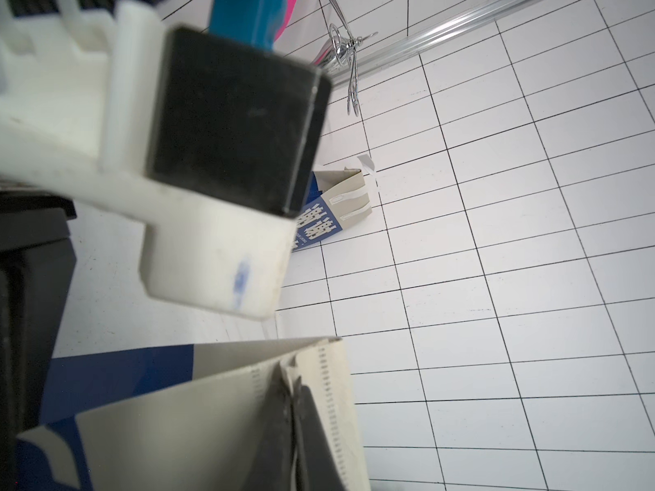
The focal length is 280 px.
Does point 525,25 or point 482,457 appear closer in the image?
point 482,457

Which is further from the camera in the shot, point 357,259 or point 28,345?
point 357,259

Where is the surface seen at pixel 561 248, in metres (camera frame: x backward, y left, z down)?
(-0.587, -0.439, 0.006)

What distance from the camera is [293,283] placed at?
69.3 centimetres

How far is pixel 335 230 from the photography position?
2.160 feet

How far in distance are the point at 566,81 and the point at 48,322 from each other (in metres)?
0.860

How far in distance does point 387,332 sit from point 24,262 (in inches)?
24.68

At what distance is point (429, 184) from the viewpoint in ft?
2.150

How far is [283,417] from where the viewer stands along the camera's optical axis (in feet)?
0.245

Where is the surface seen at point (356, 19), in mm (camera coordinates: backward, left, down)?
(-620, -61, -466)

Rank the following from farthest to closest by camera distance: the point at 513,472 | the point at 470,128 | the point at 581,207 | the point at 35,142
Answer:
the point at 470,128
the point at 581,207
the point at 513,472
the point at 35,142

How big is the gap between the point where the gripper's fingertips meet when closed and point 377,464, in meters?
0.641

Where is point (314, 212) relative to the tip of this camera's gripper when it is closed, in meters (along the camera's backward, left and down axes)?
(-0.444, 0.017, -0.111)

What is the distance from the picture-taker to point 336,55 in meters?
0.517

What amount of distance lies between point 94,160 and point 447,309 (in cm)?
65.0

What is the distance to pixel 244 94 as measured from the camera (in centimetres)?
5.1

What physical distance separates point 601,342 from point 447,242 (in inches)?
11.45

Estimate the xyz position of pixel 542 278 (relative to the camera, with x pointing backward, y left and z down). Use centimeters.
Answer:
(-58.6, -40.5, 6.0)

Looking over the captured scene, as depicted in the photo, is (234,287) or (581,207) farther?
(581,207)

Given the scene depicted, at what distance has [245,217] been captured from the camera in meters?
0.054

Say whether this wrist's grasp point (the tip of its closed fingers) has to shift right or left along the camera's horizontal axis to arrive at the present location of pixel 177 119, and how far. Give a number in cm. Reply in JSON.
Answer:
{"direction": "left", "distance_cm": 1.6}

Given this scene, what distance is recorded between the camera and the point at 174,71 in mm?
48

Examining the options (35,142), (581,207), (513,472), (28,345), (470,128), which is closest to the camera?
(35,142)

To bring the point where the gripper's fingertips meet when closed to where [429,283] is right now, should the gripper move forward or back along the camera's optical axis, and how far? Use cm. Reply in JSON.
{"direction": "forward", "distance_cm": 53.2}

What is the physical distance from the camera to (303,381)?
0.331 ft

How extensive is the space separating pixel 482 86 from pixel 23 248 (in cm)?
80.3

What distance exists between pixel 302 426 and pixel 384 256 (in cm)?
59.9
